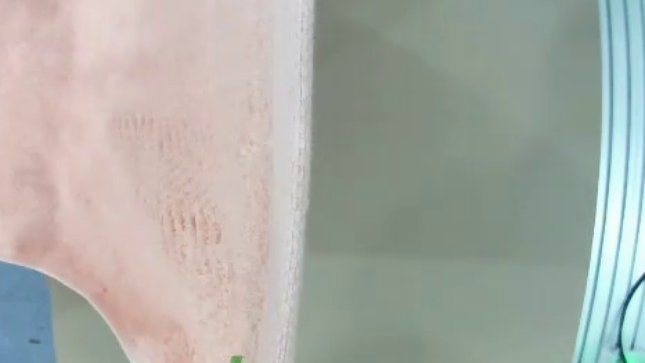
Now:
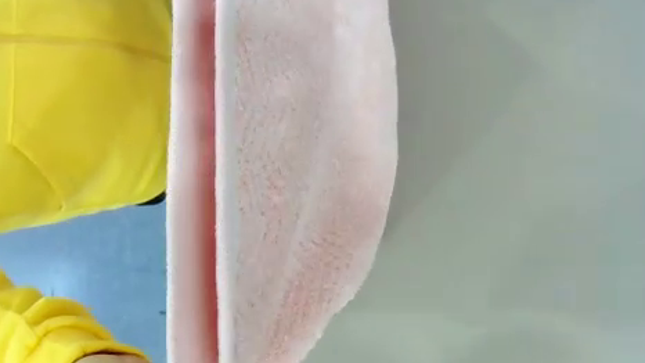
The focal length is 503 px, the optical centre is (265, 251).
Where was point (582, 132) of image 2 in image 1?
[485, 119]
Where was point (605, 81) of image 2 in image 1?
[509, 62]
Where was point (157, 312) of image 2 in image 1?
[26, 341]
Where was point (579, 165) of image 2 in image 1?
[483, 156]
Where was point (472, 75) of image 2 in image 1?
[359, 61]
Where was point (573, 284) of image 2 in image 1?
[483, 286]
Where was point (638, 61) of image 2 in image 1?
[546, 41]
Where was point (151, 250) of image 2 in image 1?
[15, 274]
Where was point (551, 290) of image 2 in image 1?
[458, 294]
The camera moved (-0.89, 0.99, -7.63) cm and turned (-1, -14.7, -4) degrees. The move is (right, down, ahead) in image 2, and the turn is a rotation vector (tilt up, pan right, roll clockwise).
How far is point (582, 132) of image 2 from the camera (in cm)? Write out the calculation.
Match in image 1: (485, 119)
Lens distortion: too large to triangulate
Depth by eye ≈ 44.4 cm
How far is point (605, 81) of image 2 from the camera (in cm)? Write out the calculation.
Match in image 1: (509, 62)
Lens distortion: too large to triangulate
Depth by eye ≈ 42.1 cm
